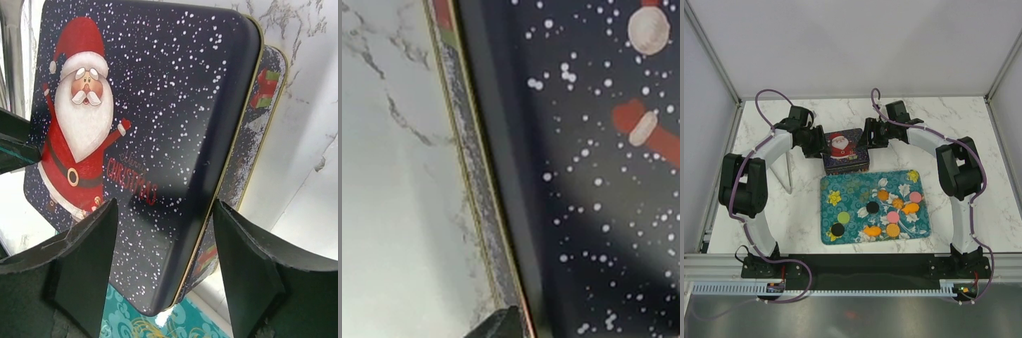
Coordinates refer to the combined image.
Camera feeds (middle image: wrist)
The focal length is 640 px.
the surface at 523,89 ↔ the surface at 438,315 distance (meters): 0.11
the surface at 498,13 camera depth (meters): 0.12
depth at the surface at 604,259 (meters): 0.13
